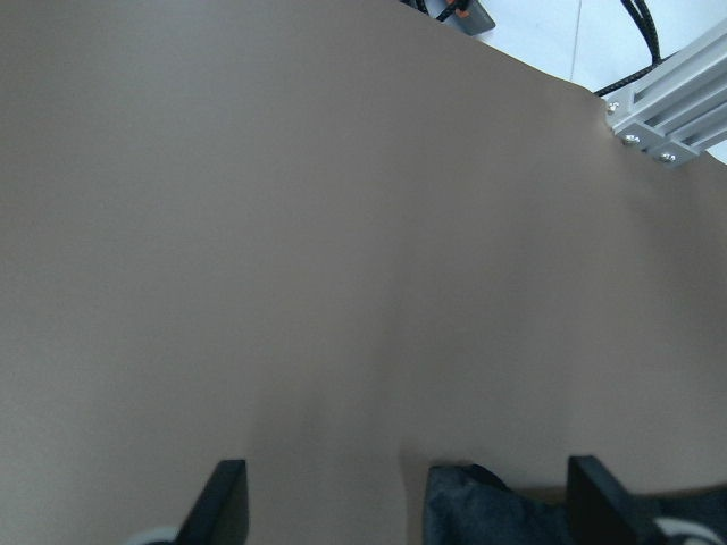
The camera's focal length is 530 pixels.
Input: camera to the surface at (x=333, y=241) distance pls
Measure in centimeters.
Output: ~27.5 cm
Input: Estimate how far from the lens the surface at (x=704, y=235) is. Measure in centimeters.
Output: ~37.7 cm
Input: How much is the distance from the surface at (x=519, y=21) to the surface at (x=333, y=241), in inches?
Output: ~12.9 in
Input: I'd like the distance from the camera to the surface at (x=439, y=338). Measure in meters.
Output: ~0.277 m
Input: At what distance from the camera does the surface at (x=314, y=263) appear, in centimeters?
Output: ~26.7 cm
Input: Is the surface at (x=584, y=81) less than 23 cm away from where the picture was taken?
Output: no
